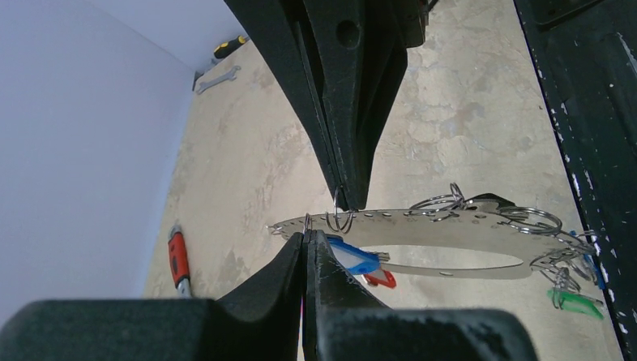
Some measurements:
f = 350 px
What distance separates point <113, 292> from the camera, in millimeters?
About 672 mm
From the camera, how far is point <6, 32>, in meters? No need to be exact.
About 0.65 m
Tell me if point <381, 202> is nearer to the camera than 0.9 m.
Yep
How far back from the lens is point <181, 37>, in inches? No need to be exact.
About 34 in
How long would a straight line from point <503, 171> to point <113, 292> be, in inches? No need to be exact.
About 28 in
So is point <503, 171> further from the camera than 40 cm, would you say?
Nope
